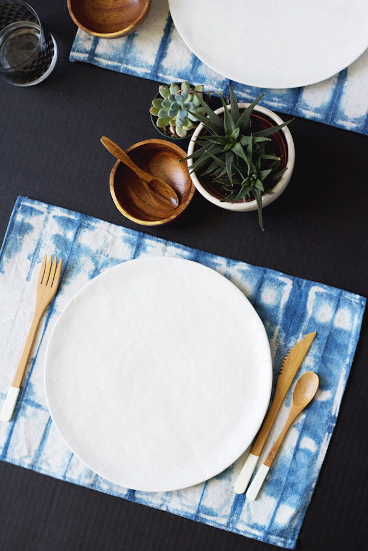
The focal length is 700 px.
depth of the bamboo knife at column 274, row 408
Tell me briefly.
0.832 m, roughly.

How far is pixel column 67, row 234 from me, looking through this camera? Tell me briefly.
0.870 m, roughly.

distance camera the small succulent pot at column 278, row 148
Tell me briefly.
About 0.807 m from the camera.

